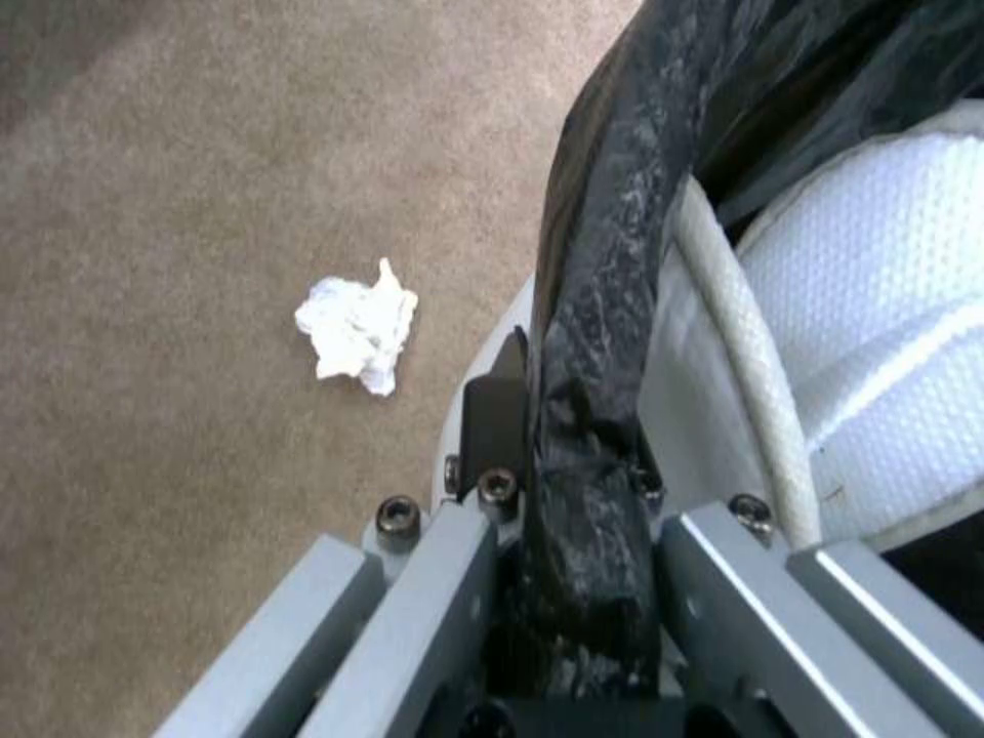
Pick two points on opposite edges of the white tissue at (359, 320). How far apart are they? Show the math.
Actual size ≈ 9.2 cm
Edges: (301, 305), (408, 333)
Apparent size = sqrt((408 - 301)^2 + (333 - 305)^2) = 111 px
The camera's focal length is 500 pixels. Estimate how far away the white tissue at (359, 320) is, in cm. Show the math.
Distance from the camera = focal length * actual size / apparent size = 500 * 9.2 / 111 = 41.4 cm
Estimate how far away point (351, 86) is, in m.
0.532
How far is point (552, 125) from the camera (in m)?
0.586
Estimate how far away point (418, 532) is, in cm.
9.4
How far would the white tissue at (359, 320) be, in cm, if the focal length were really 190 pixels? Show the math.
Distance from the camera = focal length * actual size / apparent size = 190 * 9.2 / 111 = 15.7 cm
